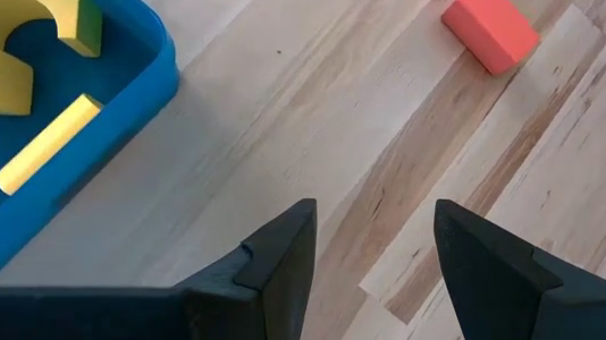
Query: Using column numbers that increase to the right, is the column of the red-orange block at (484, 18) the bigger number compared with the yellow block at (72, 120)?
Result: Yes
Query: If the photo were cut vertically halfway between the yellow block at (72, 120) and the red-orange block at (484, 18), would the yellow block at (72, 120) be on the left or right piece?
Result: Left
